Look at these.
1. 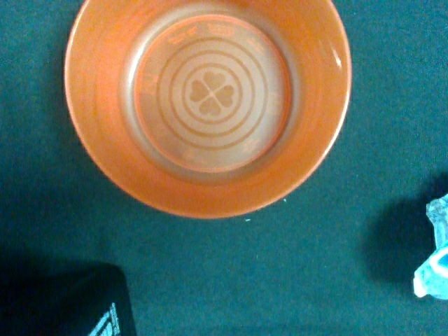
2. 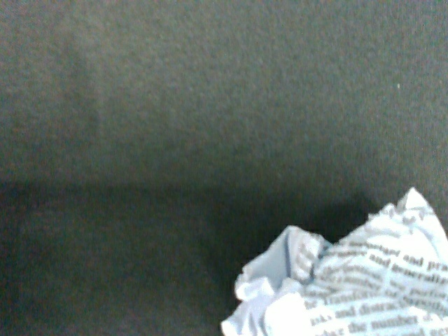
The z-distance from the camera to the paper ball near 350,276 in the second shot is 0.10 m.
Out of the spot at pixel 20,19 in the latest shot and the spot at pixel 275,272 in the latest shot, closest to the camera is the spot at pixel 275,272 in the latest shot.
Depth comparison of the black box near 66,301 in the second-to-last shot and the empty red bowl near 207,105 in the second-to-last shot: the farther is the empty red bowl.
